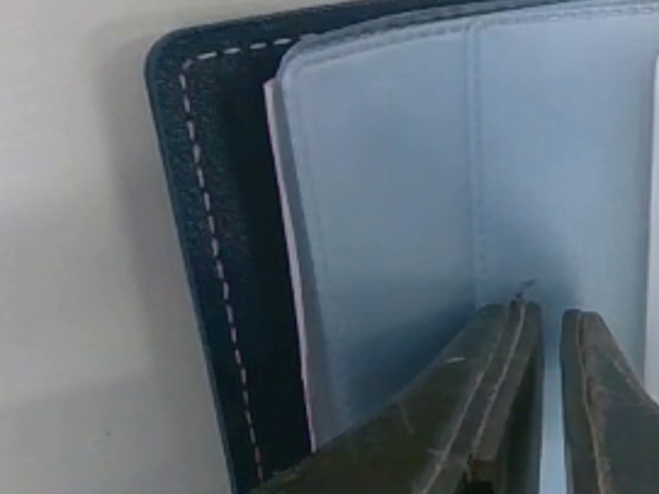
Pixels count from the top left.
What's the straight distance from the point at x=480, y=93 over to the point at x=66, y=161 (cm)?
5.0 centimetres

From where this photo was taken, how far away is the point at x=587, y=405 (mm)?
100 millimetres

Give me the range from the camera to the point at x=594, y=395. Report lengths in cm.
10.2 centimetres

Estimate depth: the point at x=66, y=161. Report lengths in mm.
131 millimetres

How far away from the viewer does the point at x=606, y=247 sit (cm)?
14.6 centimetres

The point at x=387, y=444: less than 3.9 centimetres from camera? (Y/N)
N

